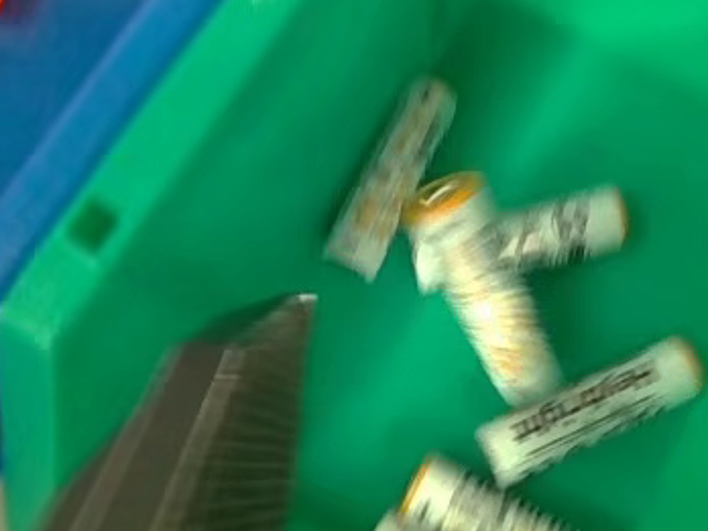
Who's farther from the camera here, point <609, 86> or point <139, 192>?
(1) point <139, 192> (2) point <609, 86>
(2) point <609, 86>
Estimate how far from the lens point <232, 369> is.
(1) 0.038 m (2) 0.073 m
(2) 0.073 m
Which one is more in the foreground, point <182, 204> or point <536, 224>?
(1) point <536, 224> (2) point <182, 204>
(2) point <182, 204>
